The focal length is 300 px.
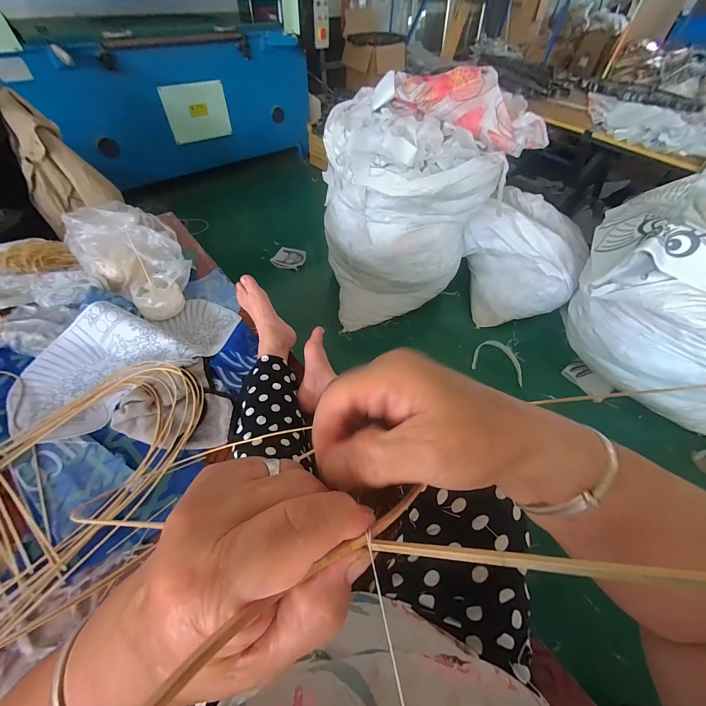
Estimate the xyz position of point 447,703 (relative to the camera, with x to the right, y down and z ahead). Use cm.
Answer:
(6.1, 22.6, 19.4)

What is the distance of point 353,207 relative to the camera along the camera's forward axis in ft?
4.229

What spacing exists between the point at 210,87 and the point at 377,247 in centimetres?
188.2

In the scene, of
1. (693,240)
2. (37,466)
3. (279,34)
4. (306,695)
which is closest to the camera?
(306,695)

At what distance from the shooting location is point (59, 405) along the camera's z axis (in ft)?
2.154

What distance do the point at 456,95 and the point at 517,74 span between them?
112.4 cm

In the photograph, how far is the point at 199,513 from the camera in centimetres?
10.7

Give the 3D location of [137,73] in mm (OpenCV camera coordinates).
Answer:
(-1319, -1709, 1844)

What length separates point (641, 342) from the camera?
1259 mm

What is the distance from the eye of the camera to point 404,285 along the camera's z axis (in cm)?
159.8

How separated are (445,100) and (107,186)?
1.421 metres

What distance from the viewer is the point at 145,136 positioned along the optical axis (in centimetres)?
204.0

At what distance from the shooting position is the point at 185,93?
204.0 cm

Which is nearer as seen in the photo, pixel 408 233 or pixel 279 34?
pixel 408 233

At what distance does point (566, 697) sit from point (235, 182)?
2.962 meters

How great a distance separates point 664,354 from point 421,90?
1444mm

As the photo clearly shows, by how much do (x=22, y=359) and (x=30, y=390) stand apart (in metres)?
0.135

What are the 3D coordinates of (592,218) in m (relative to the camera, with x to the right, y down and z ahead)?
(1.752, -0.984, 2.202)

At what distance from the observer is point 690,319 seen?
107.5 cm

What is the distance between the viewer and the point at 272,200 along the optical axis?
2594 millimetres

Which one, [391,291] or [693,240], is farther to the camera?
[391,291]

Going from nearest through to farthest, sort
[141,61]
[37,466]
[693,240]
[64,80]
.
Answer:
[37,466], [693,240], [64,80], [141,61]

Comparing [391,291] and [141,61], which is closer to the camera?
[391,291]
